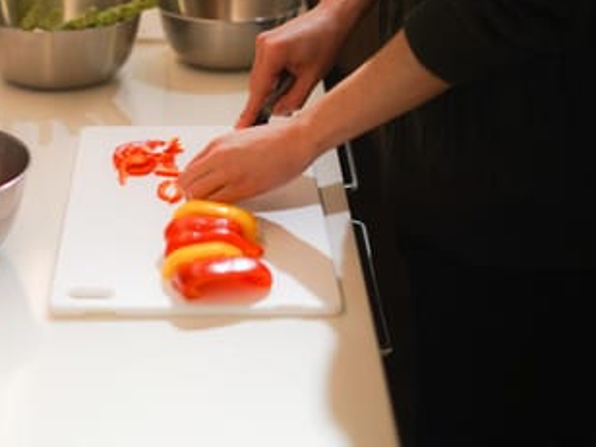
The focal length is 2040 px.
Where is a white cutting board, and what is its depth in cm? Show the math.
Location: (136, 238)
Endpoints: (66, 223), (333, 262)
Size in pixels = √((333 − 66)² + (262 − 223)²) = 270 px
Actual size ≈ 25.6 cm
Distance from the camera = focal length × actual size ÷ size in pixels = 2040 × 25.6 ÷ 270 = 193.4 cm
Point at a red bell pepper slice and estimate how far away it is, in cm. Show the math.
Location: (221, 277)
Endpoints: (171, 279), (271, 273)
Size in pixels = √((271 − 171)² + (279 − 273)²) = 100 px
Actual size ≈ 9.1 cm
Distance from the camera = focal length × actual size ÷ size in pixels = 2040 × 9.1 ÷ 100 = 185.6 cm
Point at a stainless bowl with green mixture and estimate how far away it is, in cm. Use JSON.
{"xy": [53, 43], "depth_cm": 231.8}
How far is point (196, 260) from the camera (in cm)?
185.1
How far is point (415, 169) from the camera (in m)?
1.960
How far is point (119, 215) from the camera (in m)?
1.996
